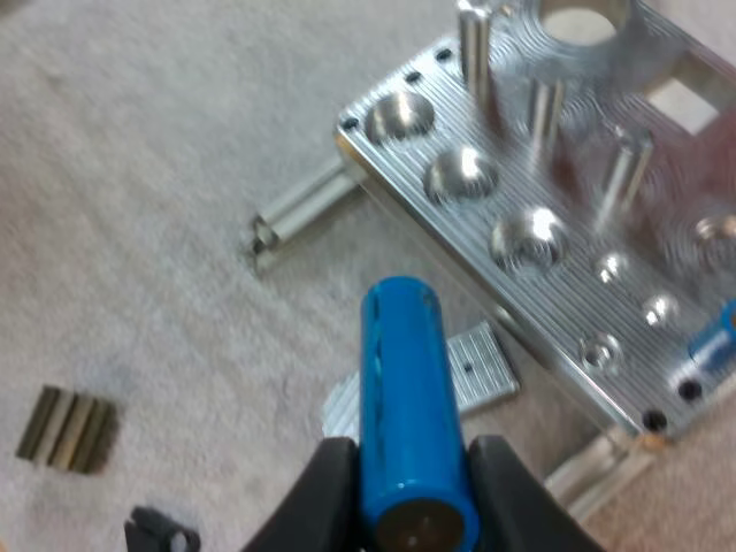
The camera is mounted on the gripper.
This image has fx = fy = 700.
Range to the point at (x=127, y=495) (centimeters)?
about 38.5 cm
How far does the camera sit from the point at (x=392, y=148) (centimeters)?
about 37.8 cm
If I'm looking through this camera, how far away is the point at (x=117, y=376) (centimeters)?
about 41.2 cm
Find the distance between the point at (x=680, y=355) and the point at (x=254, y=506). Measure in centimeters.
about 22.4 cm
